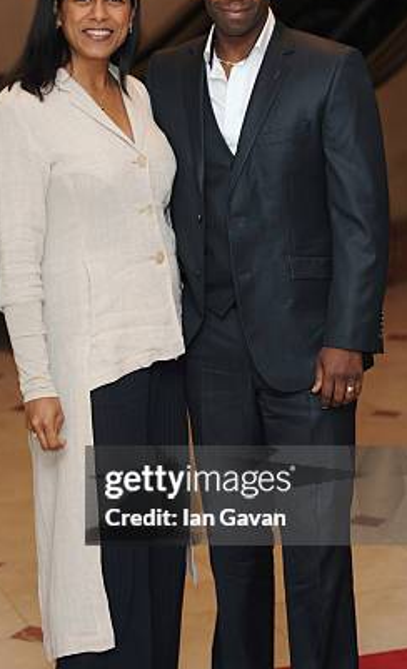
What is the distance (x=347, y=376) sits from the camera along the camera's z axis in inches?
147

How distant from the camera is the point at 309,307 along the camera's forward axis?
3796 mm

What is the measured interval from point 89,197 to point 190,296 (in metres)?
0.39

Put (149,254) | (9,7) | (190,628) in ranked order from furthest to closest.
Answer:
(9,7) → (190,628) → (149,254)

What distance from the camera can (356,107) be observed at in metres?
3.70

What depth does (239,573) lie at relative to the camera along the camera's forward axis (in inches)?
161

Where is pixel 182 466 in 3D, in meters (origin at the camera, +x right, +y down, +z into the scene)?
(-0.05, 0.29, 3.84)

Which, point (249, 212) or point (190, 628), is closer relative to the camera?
point (249, 212)

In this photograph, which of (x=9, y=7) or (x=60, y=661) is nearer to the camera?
(x=60, y=661)

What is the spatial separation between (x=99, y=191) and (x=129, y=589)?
34.0 inches

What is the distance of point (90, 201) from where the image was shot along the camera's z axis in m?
3.59

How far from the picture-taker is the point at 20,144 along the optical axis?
11.7 ft

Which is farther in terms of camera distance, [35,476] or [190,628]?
[190,628]

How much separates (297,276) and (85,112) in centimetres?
58

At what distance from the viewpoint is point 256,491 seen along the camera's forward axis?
13.1 feet

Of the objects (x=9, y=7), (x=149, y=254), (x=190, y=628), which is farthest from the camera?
(x=9, y=7)

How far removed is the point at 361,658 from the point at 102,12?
1989 mm

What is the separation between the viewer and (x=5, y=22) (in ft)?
40.5

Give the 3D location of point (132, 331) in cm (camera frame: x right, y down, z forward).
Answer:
(-15, -1, 367)

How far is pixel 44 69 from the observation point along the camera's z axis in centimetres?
360

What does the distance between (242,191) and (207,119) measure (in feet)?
0.62

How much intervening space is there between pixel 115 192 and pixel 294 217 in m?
0.41

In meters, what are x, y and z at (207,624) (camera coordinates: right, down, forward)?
(0.01, 0.83, 5.00)
